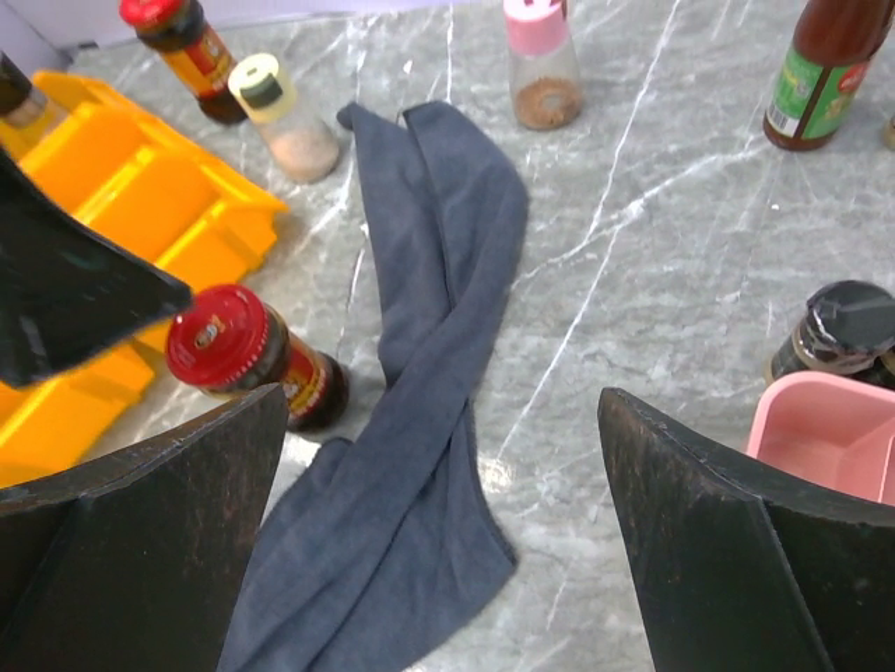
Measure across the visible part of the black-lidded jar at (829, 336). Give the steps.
Real size ≈ 4.7 cm
Edges: (825, 286), (832, 373)
Apparent size = √((832 − 825)² + (373 − 286)²) = 87 px
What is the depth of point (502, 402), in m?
0.40
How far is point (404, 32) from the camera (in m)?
0.60
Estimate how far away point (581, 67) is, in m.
0.52
